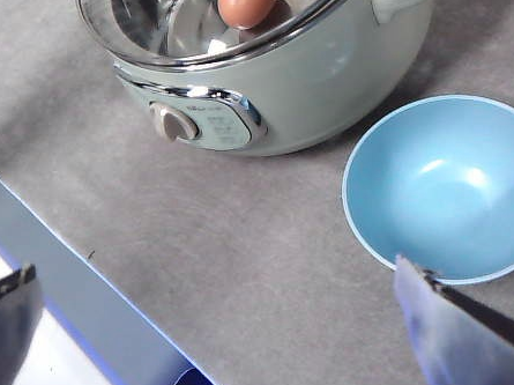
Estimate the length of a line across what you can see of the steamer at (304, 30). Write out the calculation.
Actual size ≈ 23.5 cm
Endpoints: (91, 30), (427, 30)
Size in the image = 427 - 91 = 336 px
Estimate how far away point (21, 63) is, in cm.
60.5
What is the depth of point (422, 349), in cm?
12.1
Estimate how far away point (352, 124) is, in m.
0.385
